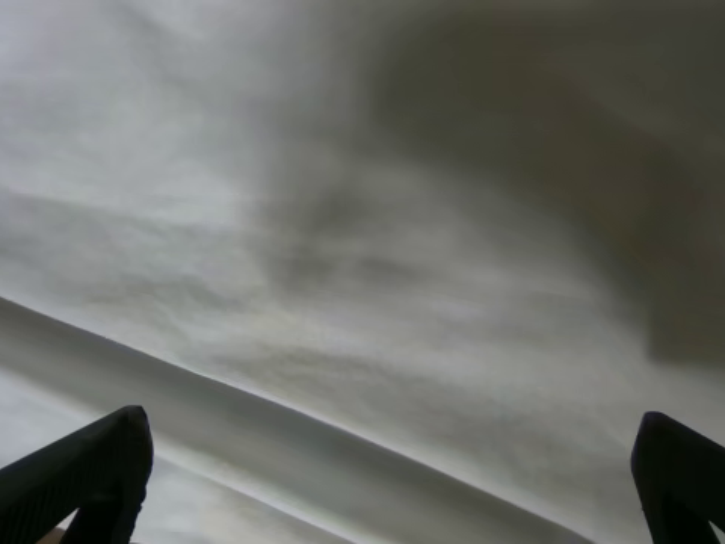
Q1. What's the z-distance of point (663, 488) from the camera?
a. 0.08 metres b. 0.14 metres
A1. a. 0.08 metres

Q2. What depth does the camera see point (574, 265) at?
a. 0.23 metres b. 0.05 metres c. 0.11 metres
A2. c. 0.11 metres

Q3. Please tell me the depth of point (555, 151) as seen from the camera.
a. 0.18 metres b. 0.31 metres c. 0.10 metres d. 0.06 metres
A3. c. 0.10 metres

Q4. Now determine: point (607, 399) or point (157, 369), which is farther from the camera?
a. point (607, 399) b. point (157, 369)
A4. b. point (157, 369)

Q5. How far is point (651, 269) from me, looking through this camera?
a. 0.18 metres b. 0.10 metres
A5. b. 0.10 metres

